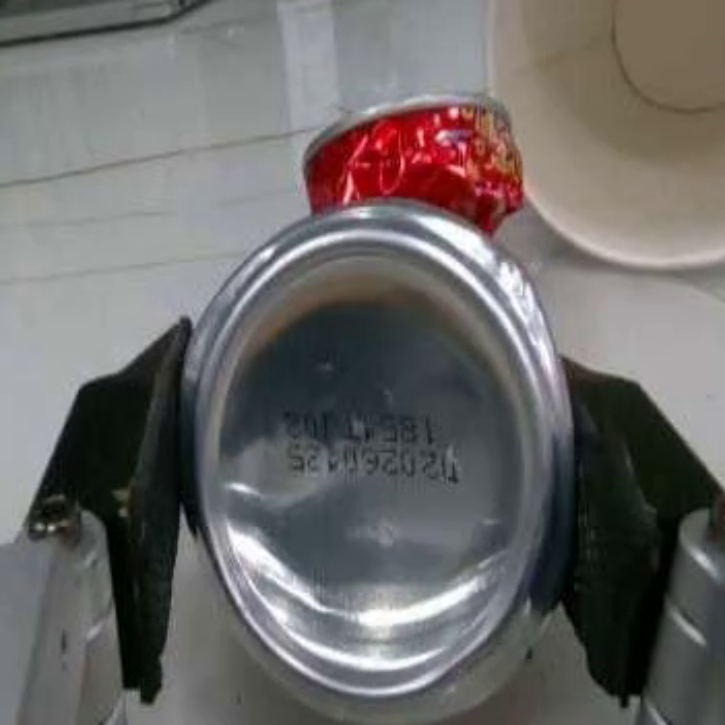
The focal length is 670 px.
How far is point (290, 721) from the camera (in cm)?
11.1
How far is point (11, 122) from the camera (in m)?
0.436
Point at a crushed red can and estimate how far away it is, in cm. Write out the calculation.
Position in the image: (445, 153)
Edge pixels: (304, 164), (519, 164)
Apparent size = 519 - 304 = 215 px
Physical size ~ 4.9 cm
Distance = focal length * physical size / apparent size = 670 * 4.9 / 215 = 15.3 cm
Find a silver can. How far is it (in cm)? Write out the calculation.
Position in the image: (374, 422)
Edge pixels: (186, 463), (571, 463)
Apparent size = 571 - 186 = 385 px
Physical size ~ 5.9 cm
Distance = focal length * physical size / apparent size = 670 * 5.9 / 385 = 10.3 cm
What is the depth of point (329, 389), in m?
0.108
